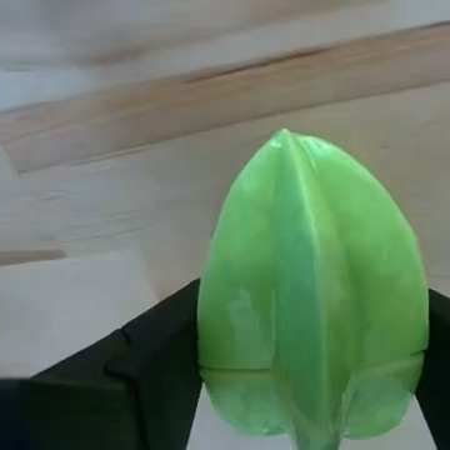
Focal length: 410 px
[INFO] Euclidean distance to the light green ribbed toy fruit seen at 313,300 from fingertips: 1.4 in.
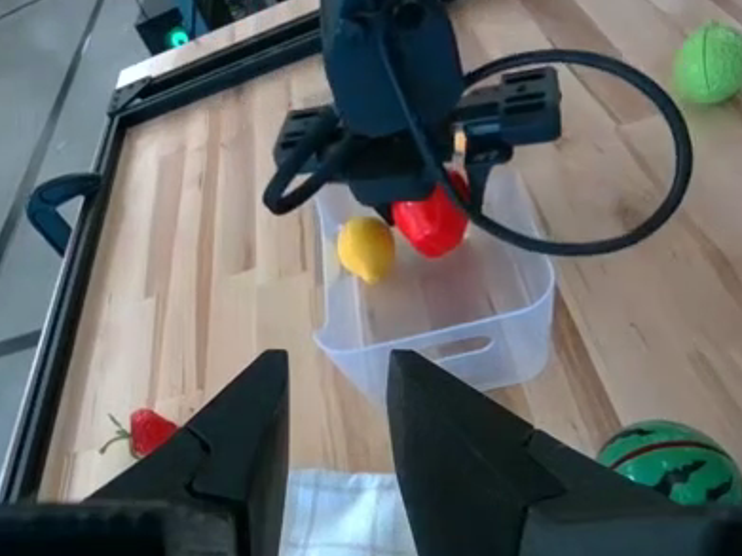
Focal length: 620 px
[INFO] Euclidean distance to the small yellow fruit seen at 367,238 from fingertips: 14.4 in.
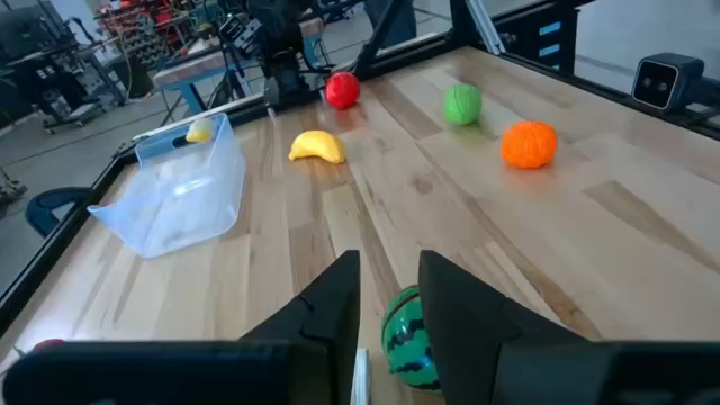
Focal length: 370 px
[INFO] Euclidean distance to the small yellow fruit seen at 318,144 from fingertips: 16.0 in.
